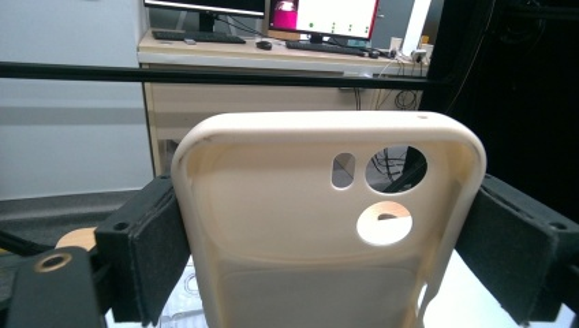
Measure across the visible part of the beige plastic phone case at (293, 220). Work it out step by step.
Real span ≈ 7.6 cm
Edge pixels: (183, 220), (463, 220)
Apparent span = 463 − 183 = 280 px
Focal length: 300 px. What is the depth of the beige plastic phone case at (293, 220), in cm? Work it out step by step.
Depth = focal length × real span ÷ apparent span = 300 × 7.6 ÷ 280 = 8.1 cm
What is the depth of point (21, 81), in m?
1.109
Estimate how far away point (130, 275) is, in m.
0.062
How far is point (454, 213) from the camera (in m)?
0.081
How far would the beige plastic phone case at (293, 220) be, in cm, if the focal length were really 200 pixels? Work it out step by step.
Depth = focal length × real span ÷ apparent span = 200 × 7.6 ÷ 280 = 5.4 cm
